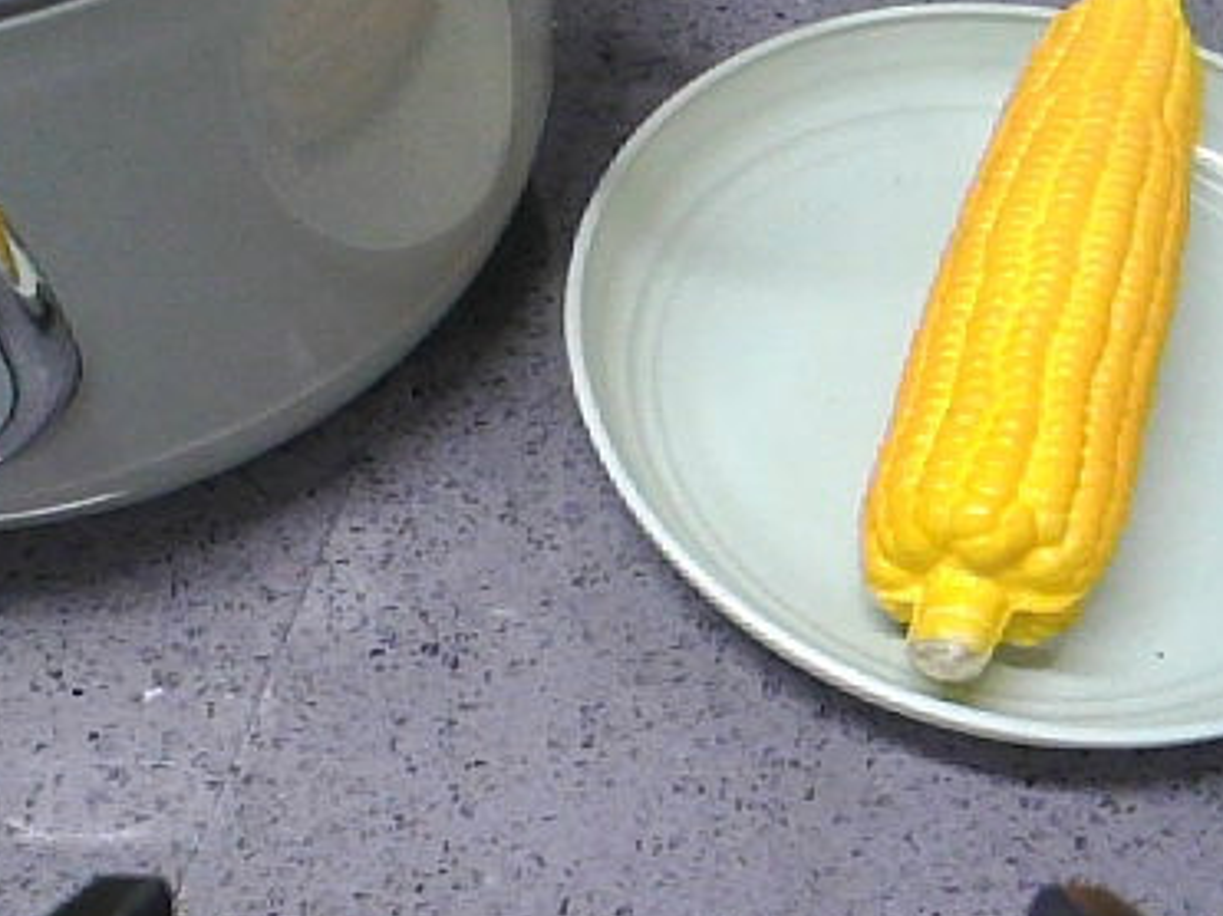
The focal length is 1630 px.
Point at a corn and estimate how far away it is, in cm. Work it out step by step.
Pixel: (1000, 482)
Endpoints: (938, 279), (1162, 347)
Size in pixels = sqrt((1162 - 938)^2 + (347 - 279)^2) = 234 px
True size: about 4.5 cm
Distance = focal length * true size / size in pixels = 1630 * 4.5 / 234 = 31.3 cm
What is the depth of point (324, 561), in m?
0.343
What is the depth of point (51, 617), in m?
0.334
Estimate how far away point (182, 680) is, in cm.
32.8
